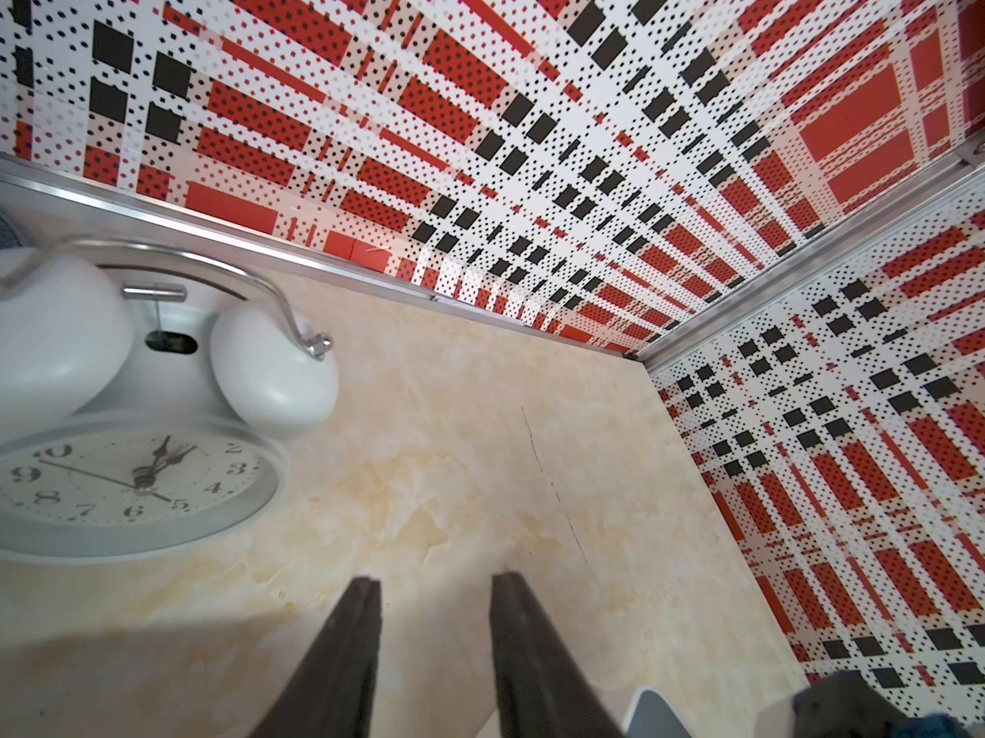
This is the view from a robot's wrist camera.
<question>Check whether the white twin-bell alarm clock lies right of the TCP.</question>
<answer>nope</answer>
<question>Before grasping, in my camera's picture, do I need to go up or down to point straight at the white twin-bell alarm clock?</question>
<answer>up</answer>
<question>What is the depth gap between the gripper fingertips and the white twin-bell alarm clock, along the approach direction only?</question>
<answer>40 millimetres</answer>
